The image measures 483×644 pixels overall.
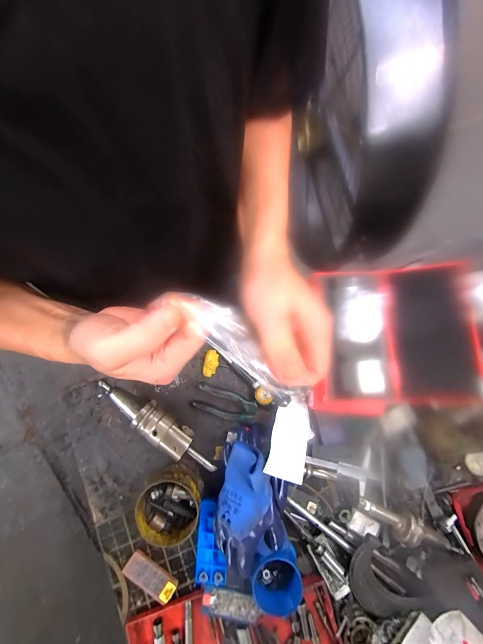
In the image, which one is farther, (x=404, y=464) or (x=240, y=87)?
(x=404, y=464)

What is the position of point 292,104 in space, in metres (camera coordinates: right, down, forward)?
(0.056, -0.237, 0.299)

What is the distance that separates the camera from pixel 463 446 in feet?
1.77

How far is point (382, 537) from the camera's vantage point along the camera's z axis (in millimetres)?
516

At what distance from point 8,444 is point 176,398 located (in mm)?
1123

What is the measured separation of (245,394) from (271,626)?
0.41 metres

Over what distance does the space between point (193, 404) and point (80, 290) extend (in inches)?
13.17

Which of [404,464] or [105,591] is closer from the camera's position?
[404,464]

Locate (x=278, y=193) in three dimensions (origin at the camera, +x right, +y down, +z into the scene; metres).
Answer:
(0.038, -0.132, 0.283)

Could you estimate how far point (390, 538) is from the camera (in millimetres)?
527

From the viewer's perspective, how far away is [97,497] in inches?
20.69

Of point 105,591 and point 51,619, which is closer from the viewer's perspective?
point 51,619

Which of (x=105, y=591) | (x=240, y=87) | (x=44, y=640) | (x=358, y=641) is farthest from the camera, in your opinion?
(x=105, y=591)

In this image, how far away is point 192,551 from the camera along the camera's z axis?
0.52 m

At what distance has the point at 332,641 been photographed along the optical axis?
495 mm

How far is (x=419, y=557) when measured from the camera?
1.650 ft

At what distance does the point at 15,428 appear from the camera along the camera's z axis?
119.3 cm

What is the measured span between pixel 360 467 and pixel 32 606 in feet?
4.73

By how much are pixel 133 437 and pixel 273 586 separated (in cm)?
37.4

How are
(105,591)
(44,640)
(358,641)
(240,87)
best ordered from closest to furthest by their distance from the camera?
(240,87) < (358,641) < (44,640) < (105,591)

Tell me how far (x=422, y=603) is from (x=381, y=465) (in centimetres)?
23.0

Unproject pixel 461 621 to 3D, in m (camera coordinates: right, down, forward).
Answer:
(0.352, 0.480, 0.440)

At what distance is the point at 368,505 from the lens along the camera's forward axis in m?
0.51
